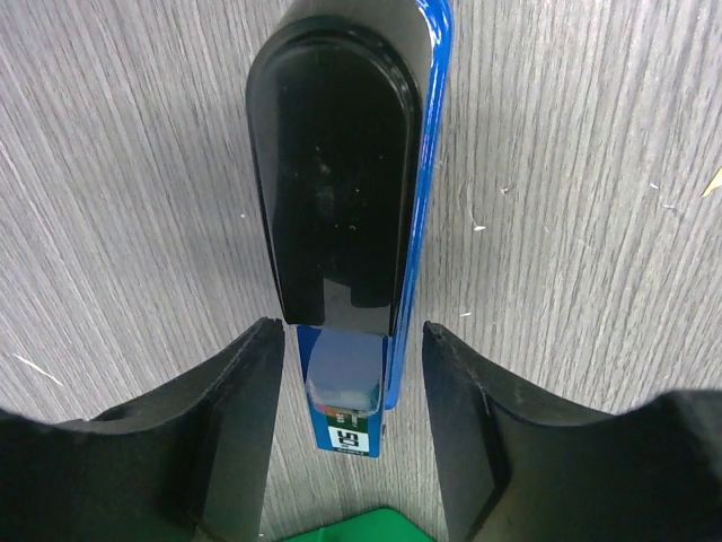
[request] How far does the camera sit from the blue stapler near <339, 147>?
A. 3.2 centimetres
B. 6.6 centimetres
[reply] B
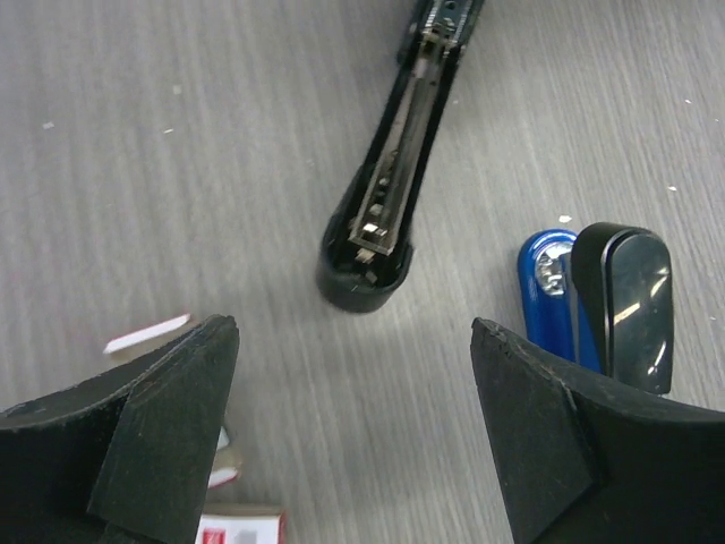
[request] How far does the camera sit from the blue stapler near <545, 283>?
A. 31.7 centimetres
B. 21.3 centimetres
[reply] B
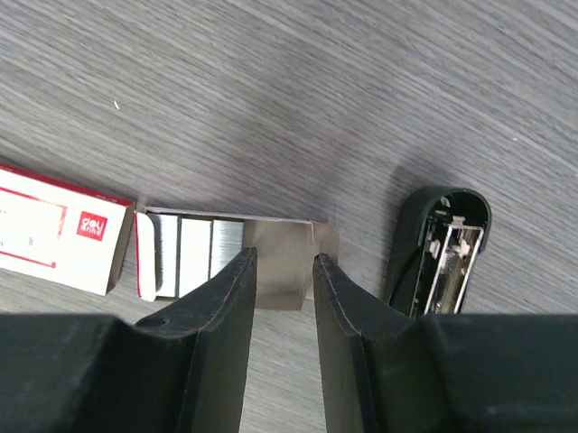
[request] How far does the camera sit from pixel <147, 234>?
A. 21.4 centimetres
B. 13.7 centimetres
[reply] B
